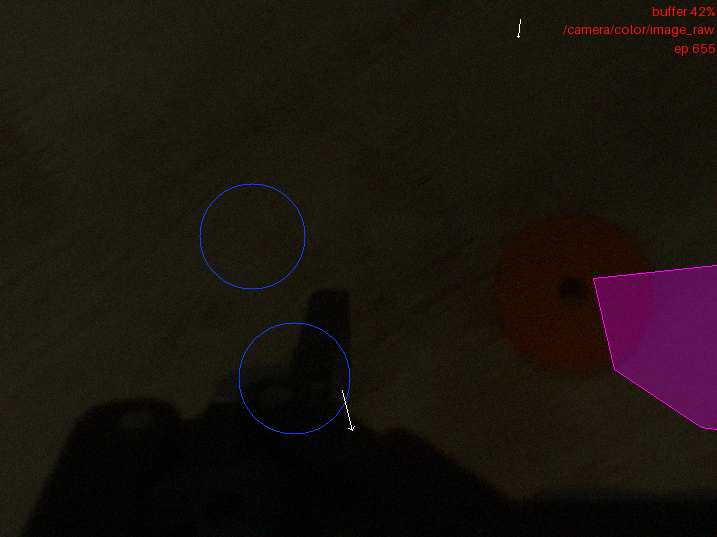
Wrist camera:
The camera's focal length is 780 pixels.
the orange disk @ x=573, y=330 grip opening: 1.5 inches
